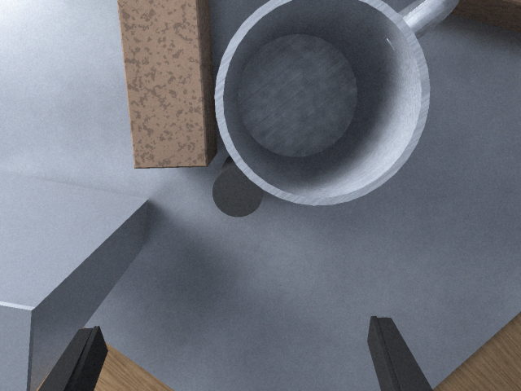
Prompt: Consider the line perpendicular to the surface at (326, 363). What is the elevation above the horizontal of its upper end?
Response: 90°

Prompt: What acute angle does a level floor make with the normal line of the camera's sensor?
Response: 76°

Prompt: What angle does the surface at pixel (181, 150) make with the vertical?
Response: 90°

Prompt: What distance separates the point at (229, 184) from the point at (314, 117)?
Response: 7.8 centimeters

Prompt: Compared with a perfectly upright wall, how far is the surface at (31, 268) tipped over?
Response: 0°

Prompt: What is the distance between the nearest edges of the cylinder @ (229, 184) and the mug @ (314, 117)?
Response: 0.5 centimeters

